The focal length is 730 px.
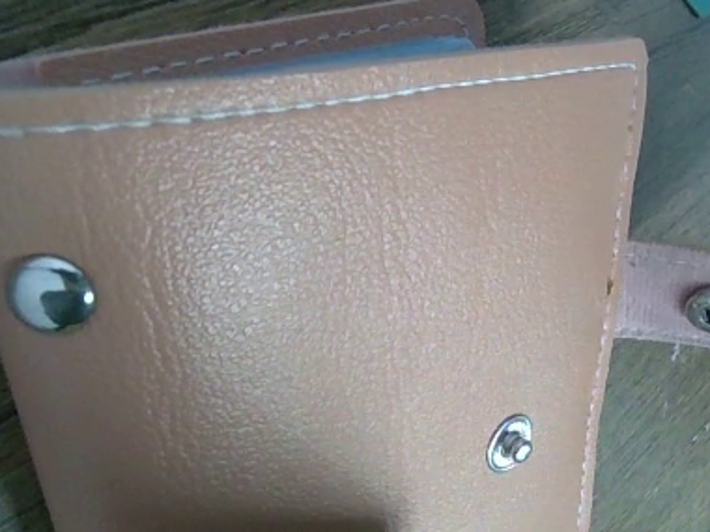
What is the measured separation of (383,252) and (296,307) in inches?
0.44

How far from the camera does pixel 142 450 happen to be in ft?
0.22

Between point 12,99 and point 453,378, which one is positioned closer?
point 12,99

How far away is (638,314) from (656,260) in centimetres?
1.1

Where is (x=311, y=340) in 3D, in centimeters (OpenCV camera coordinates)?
(-0.4, 0.8, 7.4)

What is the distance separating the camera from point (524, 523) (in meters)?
0.11

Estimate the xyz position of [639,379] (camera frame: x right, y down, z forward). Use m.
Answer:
(0.065, 0.026, 0.163)

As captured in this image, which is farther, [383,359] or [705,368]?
[705,368]

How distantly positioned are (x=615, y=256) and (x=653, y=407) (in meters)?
0.08

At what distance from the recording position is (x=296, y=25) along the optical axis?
84 millimetres

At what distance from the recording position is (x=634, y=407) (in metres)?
0.16

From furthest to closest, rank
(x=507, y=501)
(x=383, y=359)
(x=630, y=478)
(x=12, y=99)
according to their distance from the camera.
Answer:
(x=630, y=478) → (x=507, y=501) → (x=383, y=359) → (x=12, y=99)

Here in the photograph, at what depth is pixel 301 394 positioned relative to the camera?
0.247 ft

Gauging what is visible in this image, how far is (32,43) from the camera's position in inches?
2.72

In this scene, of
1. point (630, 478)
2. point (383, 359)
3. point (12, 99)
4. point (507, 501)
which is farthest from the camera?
point (630, 478)

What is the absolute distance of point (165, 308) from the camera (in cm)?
6.4

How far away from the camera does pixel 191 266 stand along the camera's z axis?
2.52 inches

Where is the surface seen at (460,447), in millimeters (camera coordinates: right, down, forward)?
(14, 24, 93)

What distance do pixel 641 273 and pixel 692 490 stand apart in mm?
113

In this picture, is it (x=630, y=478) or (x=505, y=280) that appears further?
(x=630, y=478)

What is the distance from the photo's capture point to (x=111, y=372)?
0.06 m
